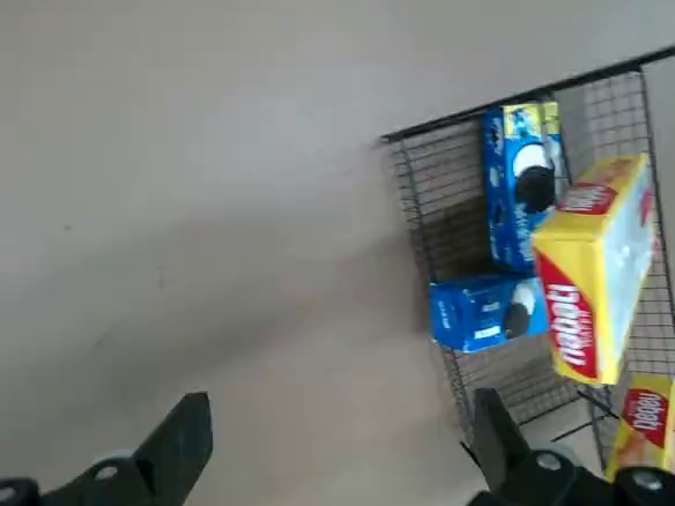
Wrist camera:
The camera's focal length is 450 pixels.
How far is the big yellow box seen at (590, 276) laterally from where the fingertips are?
Options: 123 mm to the right | 123 mm to the left
123 mm to the right

Relative to the gripper's current aim, how far over and up or down is the black rack seen at (445, 206)?
Options: 92 mm to the left / 49 mm up | 92 mm to the left / 49 mm down | 92 mm to the right / 49 mm up | 92 mm to the right / 49 mm down
92 mm to the right / 49 mm up

Which way to the smaller yellow box seen at (650, 424) from the tool tip, left or right?
Options: right | left
right

How far ahead, along the approach direction, is the big yellow box seen at (590, 276) from the gripper fingers?
Options: 57 mm | 83 mm | 122 mm
83 mm

